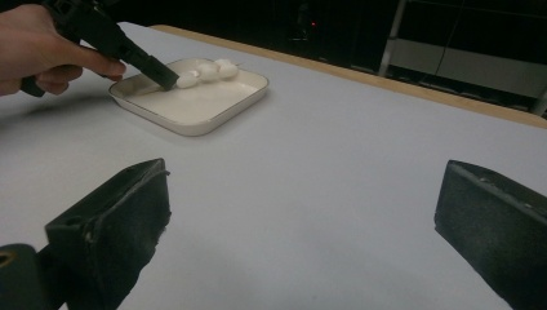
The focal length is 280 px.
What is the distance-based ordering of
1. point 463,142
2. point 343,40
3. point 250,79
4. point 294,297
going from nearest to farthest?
point 294,297, point 463,142, point 250,79, point 343,40

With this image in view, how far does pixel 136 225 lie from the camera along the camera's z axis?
6.9 centimetres

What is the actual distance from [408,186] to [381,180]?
0.023 metres

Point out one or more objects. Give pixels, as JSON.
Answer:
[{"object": "dish", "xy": [194, 122]}]

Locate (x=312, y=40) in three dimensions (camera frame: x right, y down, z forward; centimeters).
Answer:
(26.6, -76.0, 186.6)

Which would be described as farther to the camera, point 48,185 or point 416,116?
point 416,116

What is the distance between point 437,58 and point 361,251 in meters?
1.677

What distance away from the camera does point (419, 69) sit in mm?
1589

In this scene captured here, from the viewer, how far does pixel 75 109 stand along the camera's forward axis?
31.7cm

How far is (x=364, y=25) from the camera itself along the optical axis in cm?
160.8

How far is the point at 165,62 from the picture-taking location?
0.446 m

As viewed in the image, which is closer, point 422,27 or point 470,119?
point 470,119

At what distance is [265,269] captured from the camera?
173 mm

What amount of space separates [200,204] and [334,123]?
6.98 inches

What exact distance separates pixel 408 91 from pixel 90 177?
17.39 inches

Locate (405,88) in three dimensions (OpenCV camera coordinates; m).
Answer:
(0.215, -0.107, 0.453)

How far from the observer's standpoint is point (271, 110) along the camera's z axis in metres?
0.333

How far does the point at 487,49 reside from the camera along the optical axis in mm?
1387
